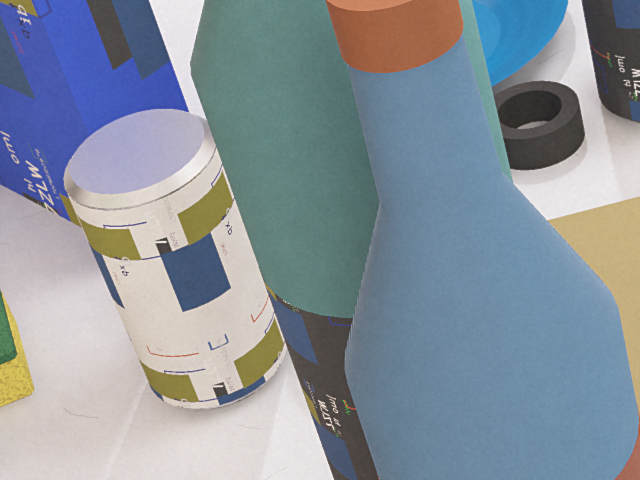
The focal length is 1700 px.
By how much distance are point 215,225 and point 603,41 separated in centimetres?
22.7

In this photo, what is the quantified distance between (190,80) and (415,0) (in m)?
0.601

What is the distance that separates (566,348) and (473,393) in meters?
0.027

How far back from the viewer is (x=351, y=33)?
0.390m

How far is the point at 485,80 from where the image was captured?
0.516 metres

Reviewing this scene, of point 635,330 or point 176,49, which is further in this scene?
point 176,49

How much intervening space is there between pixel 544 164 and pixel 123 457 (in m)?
0.249

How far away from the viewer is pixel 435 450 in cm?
43.9

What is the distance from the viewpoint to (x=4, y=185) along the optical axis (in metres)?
0.932

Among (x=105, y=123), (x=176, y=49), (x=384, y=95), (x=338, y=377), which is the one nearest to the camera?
(x=384, y=95)

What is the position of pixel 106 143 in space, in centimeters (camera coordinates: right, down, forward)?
(-8.9, -4.0, 71.0)

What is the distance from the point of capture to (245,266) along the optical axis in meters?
0.720

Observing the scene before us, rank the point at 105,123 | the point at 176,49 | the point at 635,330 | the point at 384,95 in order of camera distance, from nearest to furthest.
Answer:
the point at 384,95
the point at 635,330
the point at 105,123
the point at 176,49

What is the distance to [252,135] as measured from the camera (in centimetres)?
49.6

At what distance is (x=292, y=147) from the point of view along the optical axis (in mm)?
491

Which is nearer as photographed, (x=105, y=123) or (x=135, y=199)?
(x=135, y=199)

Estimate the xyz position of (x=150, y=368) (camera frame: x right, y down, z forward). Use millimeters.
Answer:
(-74, 56, 742)

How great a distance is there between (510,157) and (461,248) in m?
0.413

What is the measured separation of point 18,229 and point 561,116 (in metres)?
0.292

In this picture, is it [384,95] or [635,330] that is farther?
[635,330]

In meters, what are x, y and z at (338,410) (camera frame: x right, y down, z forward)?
(0.006, 0.057, 0.566)

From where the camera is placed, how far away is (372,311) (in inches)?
17.36

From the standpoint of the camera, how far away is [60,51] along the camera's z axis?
0.778 meters
